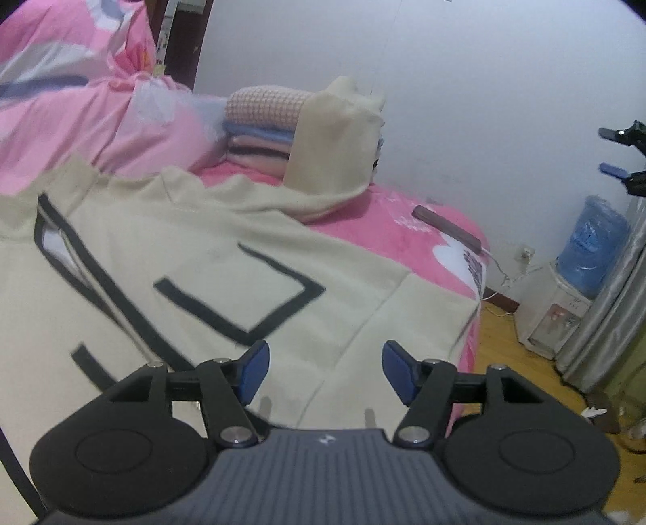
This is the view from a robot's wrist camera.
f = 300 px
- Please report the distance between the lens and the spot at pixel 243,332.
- 23.4 centimetres.
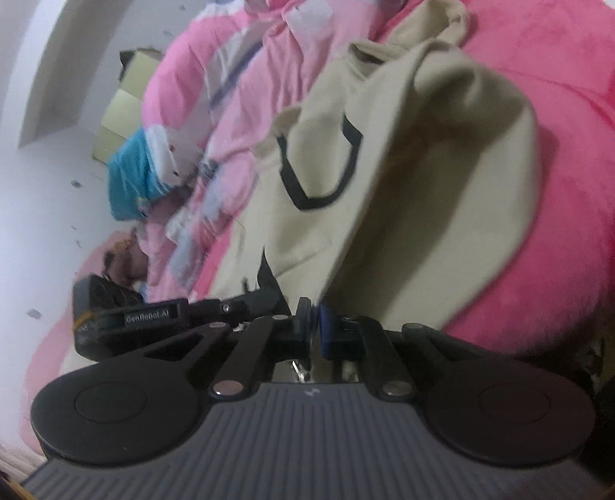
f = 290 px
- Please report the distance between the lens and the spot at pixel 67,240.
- 139.2 centimetres.
